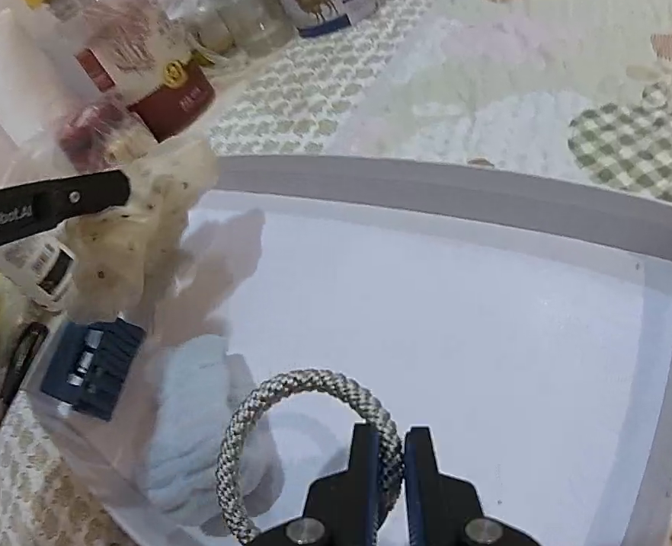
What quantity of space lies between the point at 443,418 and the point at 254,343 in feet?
0.352

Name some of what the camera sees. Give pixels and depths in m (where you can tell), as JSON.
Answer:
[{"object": "blue hair clip", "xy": [96, 359], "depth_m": 0.242}, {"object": "light blue scrunchie", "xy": [195, 408], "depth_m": 0.171}, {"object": "grey braided bracelet", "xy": [283, 400]}]

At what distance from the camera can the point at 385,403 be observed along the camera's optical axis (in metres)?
0.187

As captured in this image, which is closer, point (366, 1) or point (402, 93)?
point (402, 93)

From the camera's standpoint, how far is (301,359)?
0.218 meters

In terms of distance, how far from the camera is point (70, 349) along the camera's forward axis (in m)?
0.260

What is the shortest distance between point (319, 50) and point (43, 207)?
1.220 feet

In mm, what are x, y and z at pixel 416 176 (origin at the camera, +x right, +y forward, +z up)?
(40, 232, 50)

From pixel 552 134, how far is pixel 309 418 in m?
0.213

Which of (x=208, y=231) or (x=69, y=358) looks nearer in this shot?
(x=69, y=358)

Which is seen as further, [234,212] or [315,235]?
[234,212]

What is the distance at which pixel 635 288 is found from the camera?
173mm

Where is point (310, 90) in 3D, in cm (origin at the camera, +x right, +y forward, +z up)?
(-2.5, 40.0, 16.5)

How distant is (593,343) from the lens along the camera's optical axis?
16.7 centimetres

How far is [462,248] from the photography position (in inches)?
8.71

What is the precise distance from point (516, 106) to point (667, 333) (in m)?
0.185

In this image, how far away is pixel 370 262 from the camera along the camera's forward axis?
23.9cm

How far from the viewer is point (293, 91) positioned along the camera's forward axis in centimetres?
41.2
